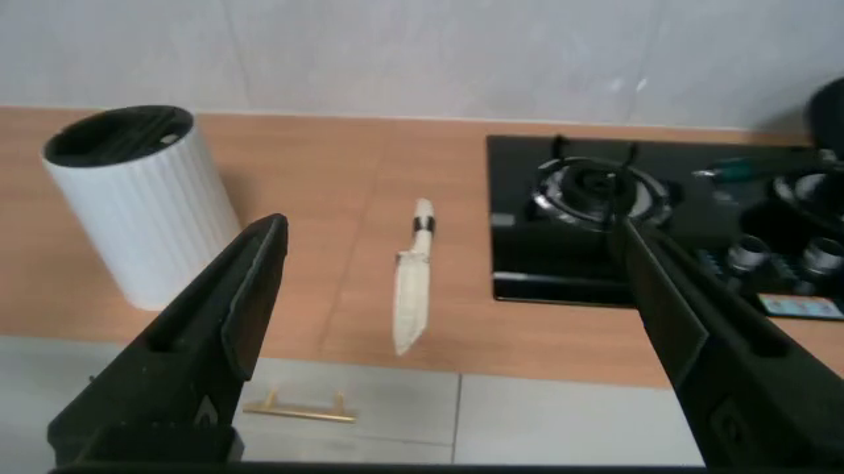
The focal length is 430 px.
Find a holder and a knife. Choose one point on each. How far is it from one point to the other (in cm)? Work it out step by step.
Holder: pixel (149, 198), depth ~ 41.6 cm
Knife: pixel (413, 279), depth ~ 54.1 cm
Gap across the image ~ 26.9 cm
Depth gap = 54.1 - 41.6 = 12.5 cm
Distance = sqrt(gap across the image**2 + depth gap**2) = sqrt(26.9**2 + 12.5**2) = 29.7 cm
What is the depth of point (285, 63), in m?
0.864
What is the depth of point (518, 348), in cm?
48.4
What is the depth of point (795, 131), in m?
0.862
